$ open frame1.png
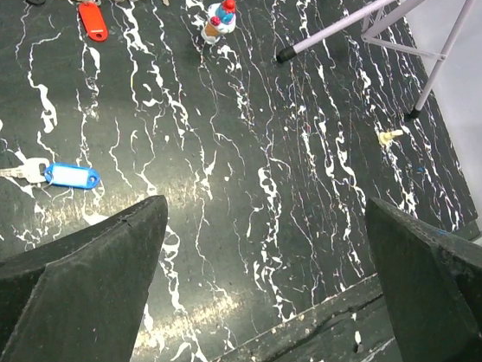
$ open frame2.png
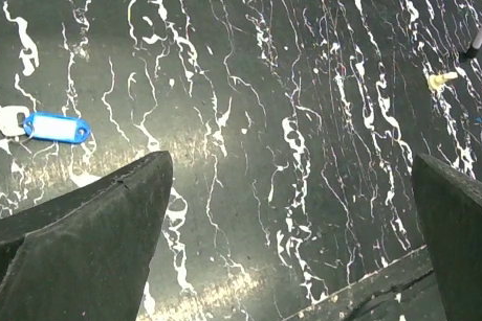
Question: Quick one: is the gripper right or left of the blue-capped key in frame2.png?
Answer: Right.

